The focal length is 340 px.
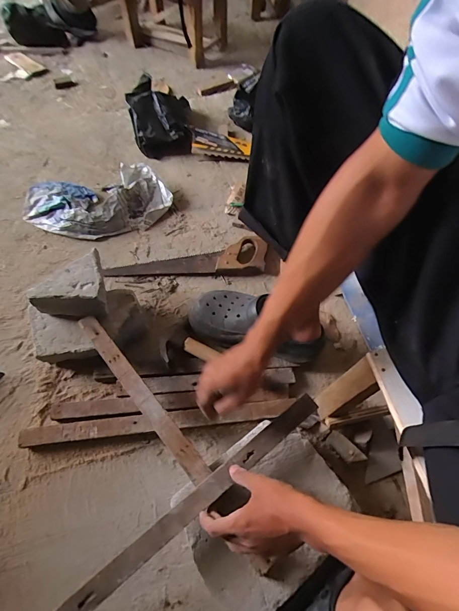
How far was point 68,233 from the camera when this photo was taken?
828mm

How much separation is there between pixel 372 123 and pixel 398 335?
0.814 ft

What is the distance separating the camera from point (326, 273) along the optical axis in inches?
14.68

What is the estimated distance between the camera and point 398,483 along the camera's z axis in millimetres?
592

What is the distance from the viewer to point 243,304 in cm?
67.3

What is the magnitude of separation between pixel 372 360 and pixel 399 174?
0.892 ft

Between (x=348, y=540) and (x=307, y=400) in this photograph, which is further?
(x=307, y=400)

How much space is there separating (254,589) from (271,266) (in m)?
0.583

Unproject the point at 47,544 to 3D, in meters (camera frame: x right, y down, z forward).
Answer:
(-0.297, 0.389, 0.552)

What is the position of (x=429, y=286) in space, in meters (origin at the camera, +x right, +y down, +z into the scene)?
(0.225, -0.021, 0.381)

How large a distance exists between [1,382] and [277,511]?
0.572 metres

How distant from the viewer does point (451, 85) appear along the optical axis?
0.228 m

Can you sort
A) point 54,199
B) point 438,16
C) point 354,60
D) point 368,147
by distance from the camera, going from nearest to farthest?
point 438,16 → point 368,147 → point 354,60 → point 54,199

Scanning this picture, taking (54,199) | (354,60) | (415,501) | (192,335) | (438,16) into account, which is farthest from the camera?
(54,199)

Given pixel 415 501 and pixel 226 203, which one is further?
pixel 226 203

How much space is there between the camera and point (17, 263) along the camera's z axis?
800 millimetres

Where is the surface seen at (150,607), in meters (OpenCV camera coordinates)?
(-0.121, 0.461, 0.516)

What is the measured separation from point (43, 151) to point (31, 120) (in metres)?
0.178

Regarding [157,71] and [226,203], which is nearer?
[226,203]

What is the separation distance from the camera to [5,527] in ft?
1.836

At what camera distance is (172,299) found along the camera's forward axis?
2.509ft

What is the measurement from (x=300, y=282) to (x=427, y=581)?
0.273m

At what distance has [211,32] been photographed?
1354mm
